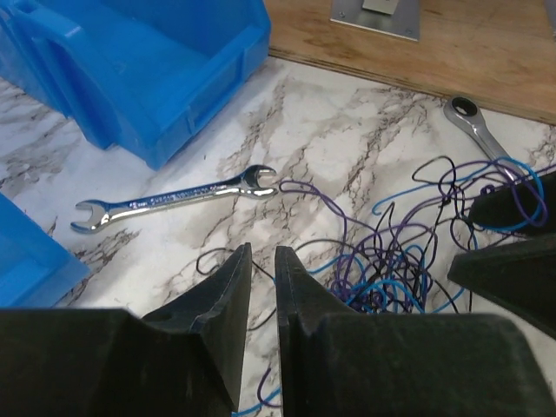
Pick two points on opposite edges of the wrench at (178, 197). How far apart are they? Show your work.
Physical size ≈ 12.2 cm
Opposite edges: (90, 216), (257, 182)
Size in the image = sqrt((257 - 90)^2 + (216 - 182)^2) = 170 px
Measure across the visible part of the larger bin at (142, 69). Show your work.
Physical size ≈ 18.1 cm
Opposite edges: (17, 84), (241, 84)
Size in the image = 241 - 17 = 224 px
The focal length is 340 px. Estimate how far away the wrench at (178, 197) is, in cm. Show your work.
Depth = focal length * physical size / size in the image = 340 * 12.2 / 170 = 24.4 cm
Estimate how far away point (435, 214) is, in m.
0.280
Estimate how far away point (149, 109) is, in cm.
28.7
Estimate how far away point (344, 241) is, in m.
0.258
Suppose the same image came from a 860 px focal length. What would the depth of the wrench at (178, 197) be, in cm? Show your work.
Depth = focal length * physical size / size in the image = 860 * 12.2 / 170 = 61.7 cm
